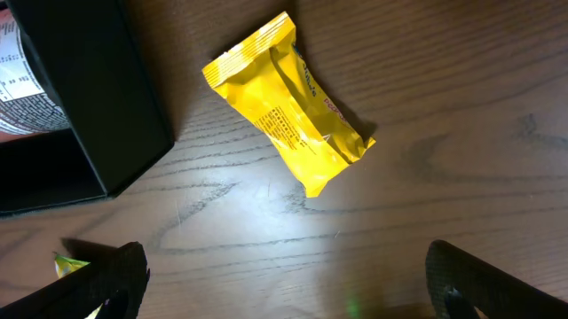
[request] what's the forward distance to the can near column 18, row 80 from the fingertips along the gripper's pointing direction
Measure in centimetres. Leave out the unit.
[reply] 7
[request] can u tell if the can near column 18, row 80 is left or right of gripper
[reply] left
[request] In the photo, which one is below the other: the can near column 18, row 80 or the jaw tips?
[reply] the jaw tips
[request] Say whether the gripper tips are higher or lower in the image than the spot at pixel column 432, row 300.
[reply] higher
